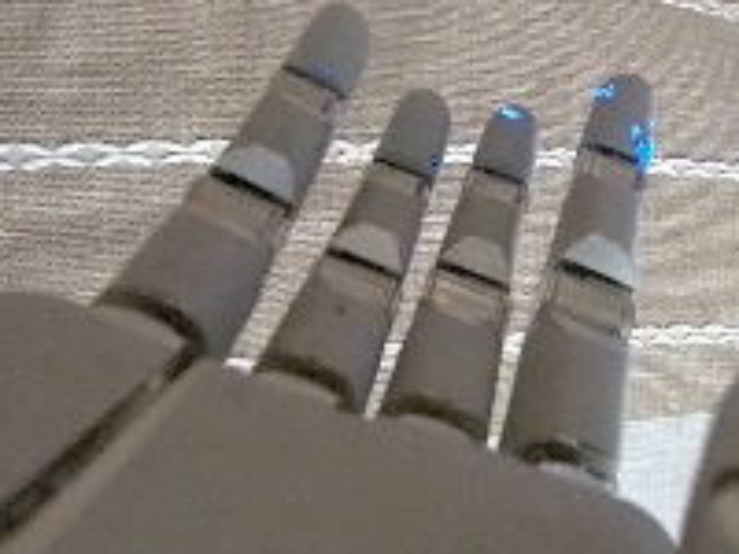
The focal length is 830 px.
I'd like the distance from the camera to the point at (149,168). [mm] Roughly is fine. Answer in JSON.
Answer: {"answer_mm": 415}
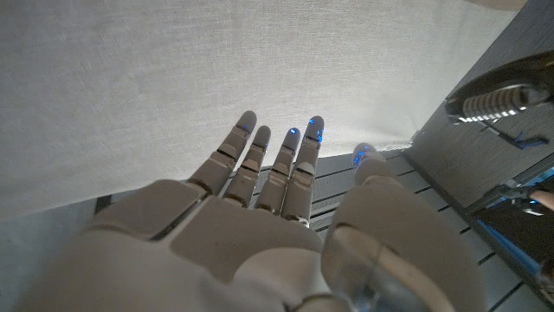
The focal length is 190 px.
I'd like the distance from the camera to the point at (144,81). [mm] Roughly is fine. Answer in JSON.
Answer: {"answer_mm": 313}
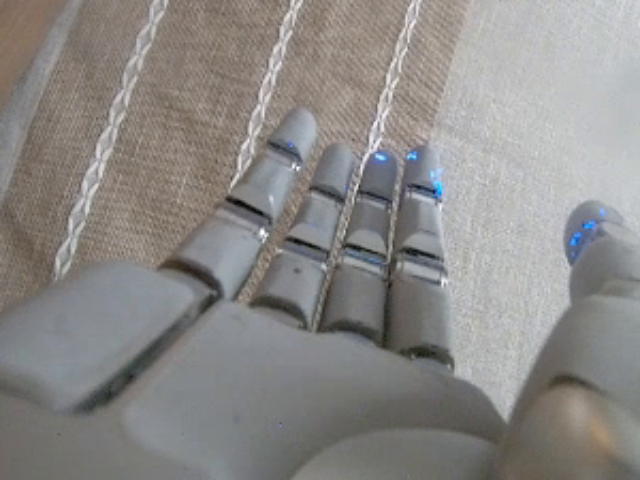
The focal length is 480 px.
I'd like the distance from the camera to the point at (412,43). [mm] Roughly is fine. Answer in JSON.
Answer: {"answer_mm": 438}
